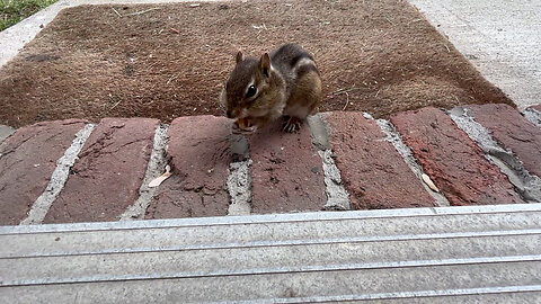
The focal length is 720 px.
What depth would a depth sensor at the camera report for the chipmunk? -> 662 mm
Work out how far the red brick near (453,159) is from the camera's viewpoint. -> 567 mm
